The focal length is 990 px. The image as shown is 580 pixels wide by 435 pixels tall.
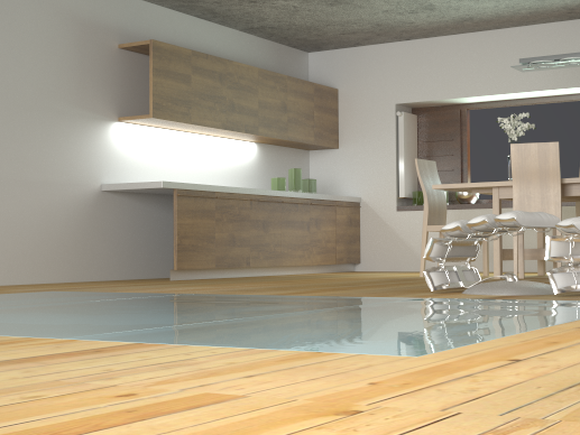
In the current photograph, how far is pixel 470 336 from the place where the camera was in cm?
272

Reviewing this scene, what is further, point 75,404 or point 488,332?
point 488,332

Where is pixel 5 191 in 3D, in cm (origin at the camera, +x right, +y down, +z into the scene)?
(-210, -20, 748)

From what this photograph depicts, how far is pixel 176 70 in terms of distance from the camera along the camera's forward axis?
8587 mm

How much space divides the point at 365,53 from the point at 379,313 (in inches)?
289

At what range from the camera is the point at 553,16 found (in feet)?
30.7

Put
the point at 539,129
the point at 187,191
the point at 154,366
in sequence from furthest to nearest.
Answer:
the point at 539,129 > the point at 187,191 > the point at 154,366

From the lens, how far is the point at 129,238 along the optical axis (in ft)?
28.2

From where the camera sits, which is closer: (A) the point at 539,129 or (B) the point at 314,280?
(B) the point at 314,280

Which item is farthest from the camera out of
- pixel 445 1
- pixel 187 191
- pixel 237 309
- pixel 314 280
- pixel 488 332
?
pixel 445 1

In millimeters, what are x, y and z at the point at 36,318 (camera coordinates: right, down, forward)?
(-924, 371, 3696)

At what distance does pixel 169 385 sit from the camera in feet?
6.03

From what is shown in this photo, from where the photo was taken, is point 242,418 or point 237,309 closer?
point 242,418

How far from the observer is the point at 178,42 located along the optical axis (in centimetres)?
923

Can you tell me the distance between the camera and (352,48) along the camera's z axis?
1084 cm

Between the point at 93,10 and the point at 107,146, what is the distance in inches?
44.2

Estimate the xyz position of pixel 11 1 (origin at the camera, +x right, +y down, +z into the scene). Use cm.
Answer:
(-208, -162, 758)

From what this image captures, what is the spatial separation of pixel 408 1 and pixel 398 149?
7.00 ft

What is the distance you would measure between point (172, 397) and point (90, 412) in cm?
18

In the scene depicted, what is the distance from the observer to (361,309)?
398 cm

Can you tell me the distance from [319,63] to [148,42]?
3104 millimetres

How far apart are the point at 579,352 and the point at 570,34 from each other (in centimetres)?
781

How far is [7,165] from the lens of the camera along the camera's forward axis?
7509mm
